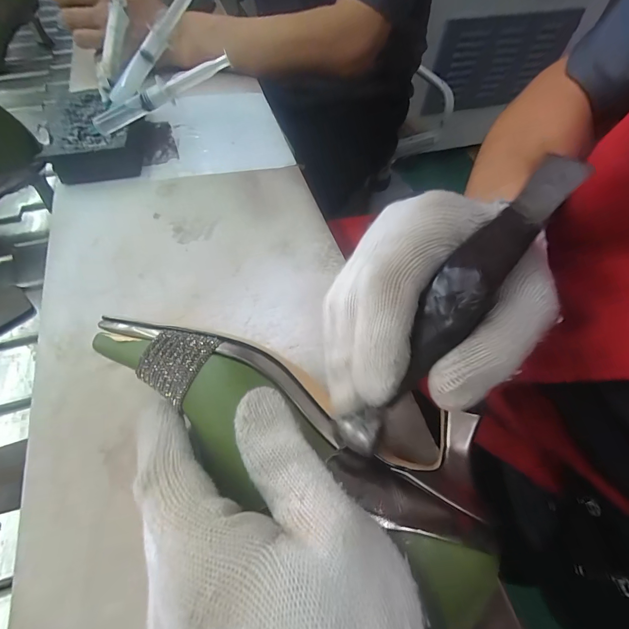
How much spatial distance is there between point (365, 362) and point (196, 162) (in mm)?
330

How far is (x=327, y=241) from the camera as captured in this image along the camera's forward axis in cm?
31.8

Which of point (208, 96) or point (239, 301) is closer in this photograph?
point (239, 301)

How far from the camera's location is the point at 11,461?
10.12 inches

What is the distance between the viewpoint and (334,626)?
4.17 inches

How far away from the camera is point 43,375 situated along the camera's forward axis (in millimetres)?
246

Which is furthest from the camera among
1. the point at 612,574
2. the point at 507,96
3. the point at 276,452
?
the point at 507,96

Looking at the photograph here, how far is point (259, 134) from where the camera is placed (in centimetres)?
41.5

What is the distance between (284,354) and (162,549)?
0.155m

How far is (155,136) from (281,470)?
16.38 inches

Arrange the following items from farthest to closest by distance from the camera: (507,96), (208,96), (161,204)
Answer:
(507,96) → (208,96) → (161,204)

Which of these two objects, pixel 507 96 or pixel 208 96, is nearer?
pixel 208 96

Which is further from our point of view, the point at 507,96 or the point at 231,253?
the point at 507,96

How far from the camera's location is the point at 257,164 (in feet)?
1.241

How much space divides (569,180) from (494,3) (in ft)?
4.841

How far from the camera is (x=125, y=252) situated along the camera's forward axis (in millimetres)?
304

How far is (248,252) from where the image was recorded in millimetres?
305

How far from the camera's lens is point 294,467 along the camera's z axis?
0.138 metres

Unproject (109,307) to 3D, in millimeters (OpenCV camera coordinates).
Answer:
(-163, -5, 272)

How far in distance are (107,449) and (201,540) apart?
13.7 cm

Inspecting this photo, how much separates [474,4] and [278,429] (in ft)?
5.139

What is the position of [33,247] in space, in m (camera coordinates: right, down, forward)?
(-0.315, -0.075, 0.384)

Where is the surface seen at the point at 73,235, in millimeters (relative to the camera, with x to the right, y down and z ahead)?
(-216, -71, 307)
